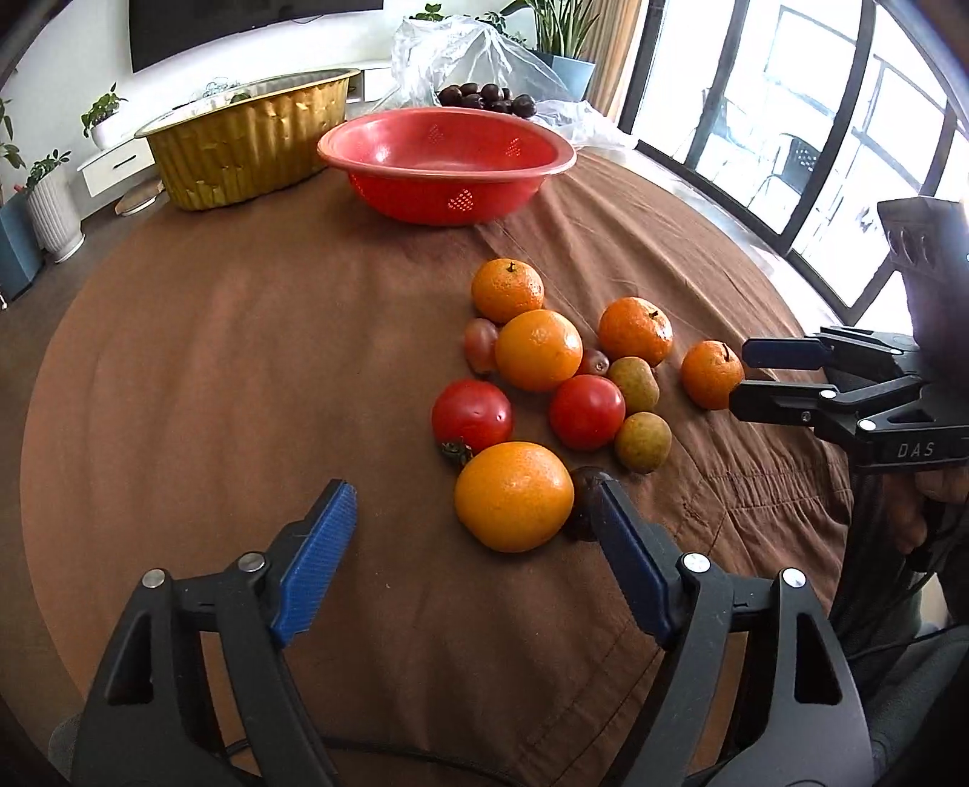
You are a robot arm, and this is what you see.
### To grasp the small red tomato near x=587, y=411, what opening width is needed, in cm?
3.2 cm, roughly.

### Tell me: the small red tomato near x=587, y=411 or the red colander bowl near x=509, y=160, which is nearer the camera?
It looks like the small red tomato is nearer.

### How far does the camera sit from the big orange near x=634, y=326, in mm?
About 169 mm from the camera.

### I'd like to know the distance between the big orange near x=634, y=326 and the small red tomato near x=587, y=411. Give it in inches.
2.3 in or so.

